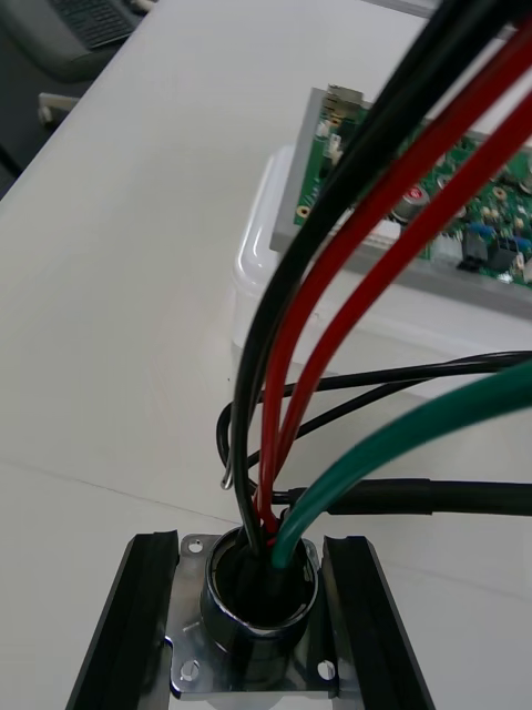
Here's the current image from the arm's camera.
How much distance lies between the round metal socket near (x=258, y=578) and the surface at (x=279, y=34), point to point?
It comes to 774 mm.

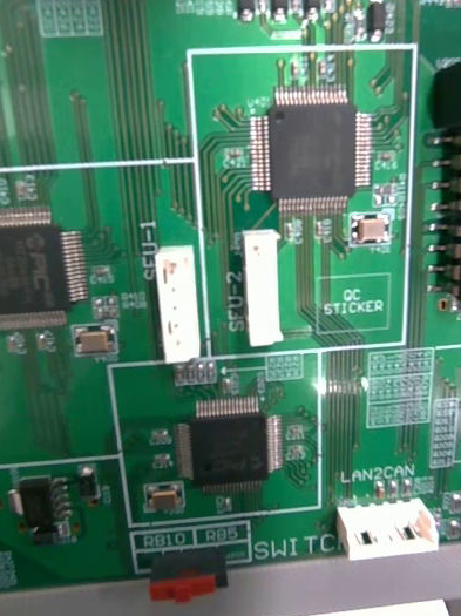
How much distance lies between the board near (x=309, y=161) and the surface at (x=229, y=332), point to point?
It comes to 22 mm.

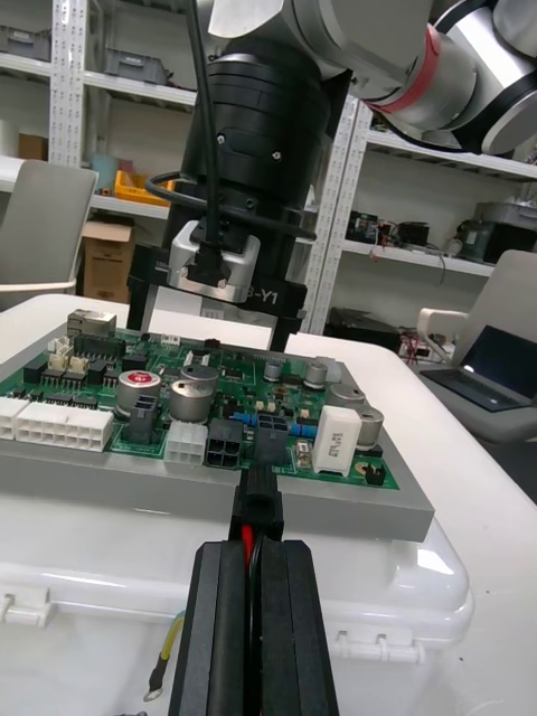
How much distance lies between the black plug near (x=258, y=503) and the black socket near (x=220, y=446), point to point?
It comes to 53 mm.

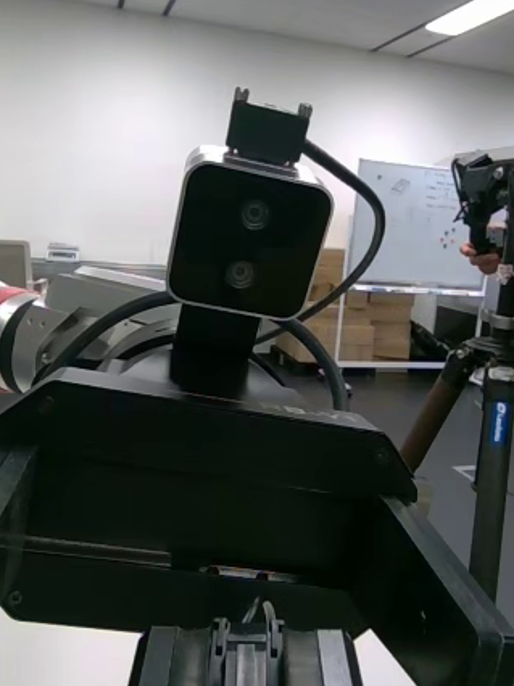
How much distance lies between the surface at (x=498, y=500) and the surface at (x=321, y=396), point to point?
It comes to 3440 mm.

